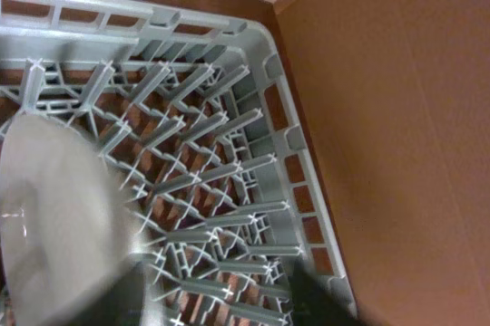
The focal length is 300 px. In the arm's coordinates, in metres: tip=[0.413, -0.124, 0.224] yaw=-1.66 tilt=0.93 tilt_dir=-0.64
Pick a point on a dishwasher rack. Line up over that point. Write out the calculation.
Dishwasher rack: pixel (196, 18)
Spot straight below the gripper: (71, 261)
Gap right in the image ~ 0.072 m
Gap up in the image ~ 0.253 m
Image right, in the arm's axes = (cos(yaw), sin(yaw)) = (cos(-1.66), sin(-1.66)) = (-0.089, -0.996)
Image up, in the arm's axes = (-sin(yaw), cos(yaw)) = (0.996, -0.089)
Move = gap right * image right + gap up * image up = 0.072 * (-0.089, -0.996) + 0.253 * (0.996, -0.089) = (0.246, -0.094) m
Goal = tip + move = (0.413, -0.124) + (0.246, -0.094) = (0.659, -0.218) m
Distance to move = sqrt(0.246**2 + (-0.094)**2) = 0.263 m
Lined up to begin with (within 0.02 m)? 0.263 >= 0.02, so no
